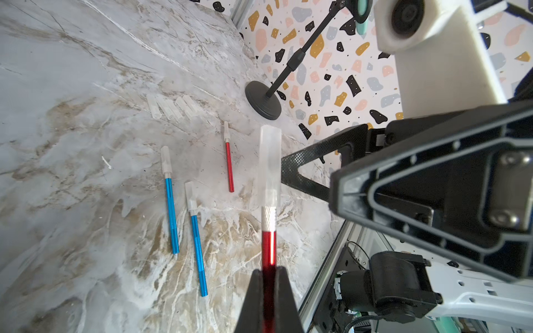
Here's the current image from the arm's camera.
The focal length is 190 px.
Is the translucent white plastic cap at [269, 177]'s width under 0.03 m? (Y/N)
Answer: Y
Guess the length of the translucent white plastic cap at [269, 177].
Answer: roughly 0.040 m
